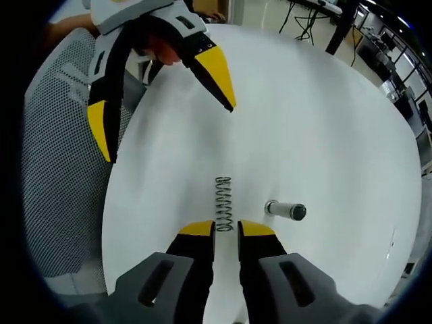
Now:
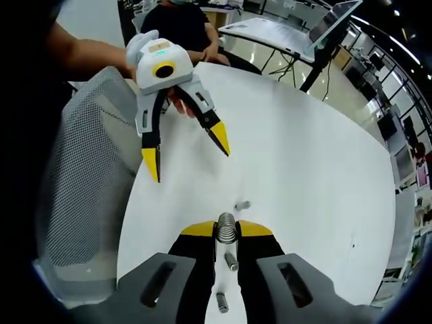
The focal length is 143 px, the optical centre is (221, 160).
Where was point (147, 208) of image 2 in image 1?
[127, 207]
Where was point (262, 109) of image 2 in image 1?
[287, 63]
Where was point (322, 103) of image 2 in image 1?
[350, 68]
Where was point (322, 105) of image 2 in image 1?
[351, 69]
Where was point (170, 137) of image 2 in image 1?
[158, 101]
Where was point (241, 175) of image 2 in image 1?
[271, 148]
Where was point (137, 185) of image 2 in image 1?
[114, 174]
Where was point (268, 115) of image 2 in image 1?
[295, 69]
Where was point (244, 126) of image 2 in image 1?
[266, 80]
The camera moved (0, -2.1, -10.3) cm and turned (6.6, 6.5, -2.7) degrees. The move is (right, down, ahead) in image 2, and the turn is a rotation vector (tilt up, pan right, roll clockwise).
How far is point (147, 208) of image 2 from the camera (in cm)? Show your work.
In image 1: (127, 207)
Lens distortion: too large to triangulate
Depth ≈ 22.1 cm
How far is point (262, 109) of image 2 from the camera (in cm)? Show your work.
In image 1: (287, 63)
Lens distortion: too large to triangulate
Depth ≈ 33.6 cm
